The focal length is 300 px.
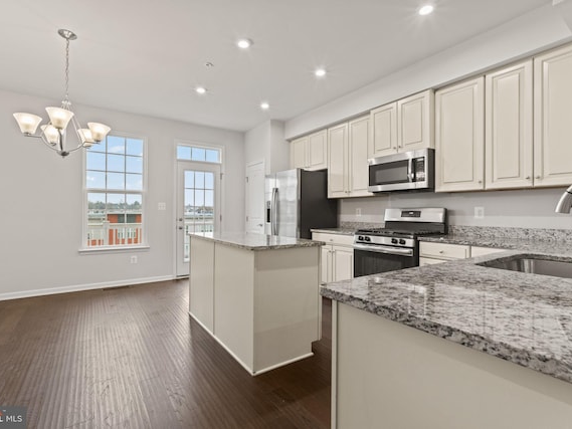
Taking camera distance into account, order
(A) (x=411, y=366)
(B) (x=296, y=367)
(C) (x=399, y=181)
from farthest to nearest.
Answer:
(C) (x=399, y=181)
(B) (x=296, y=367)
(A) (x=411, y=366)

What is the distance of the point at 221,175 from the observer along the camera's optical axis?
5.56 m

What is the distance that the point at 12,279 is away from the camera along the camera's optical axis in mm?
3777

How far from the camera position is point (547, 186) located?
2.41 m

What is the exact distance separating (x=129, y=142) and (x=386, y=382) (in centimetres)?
501

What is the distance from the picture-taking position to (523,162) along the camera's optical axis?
2496mm

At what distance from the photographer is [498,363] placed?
0.54m

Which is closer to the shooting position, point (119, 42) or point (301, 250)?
point (301, 250)

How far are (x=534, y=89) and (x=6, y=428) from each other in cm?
419

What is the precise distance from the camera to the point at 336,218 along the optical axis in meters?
4.58

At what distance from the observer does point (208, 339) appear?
264 cm

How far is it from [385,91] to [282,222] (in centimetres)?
218

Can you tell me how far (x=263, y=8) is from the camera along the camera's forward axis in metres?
2.29

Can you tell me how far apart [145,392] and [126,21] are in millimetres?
2795

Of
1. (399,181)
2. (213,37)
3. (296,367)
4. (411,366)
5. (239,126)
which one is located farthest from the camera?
(239,126)

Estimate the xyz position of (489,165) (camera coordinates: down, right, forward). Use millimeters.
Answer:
(-439, 1808, 2697)

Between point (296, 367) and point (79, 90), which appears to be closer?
point (296, 367)

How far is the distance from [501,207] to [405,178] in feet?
2.92

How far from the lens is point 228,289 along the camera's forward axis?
2385mm

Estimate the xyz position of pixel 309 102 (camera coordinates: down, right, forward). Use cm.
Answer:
(-158, 32, 423)

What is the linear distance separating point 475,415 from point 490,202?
2909mm

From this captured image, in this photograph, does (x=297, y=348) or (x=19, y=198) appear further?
(x=19, y=198)

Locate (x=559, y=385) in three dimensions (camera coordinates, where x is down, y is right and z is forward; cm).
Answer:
(26, 42, 47)
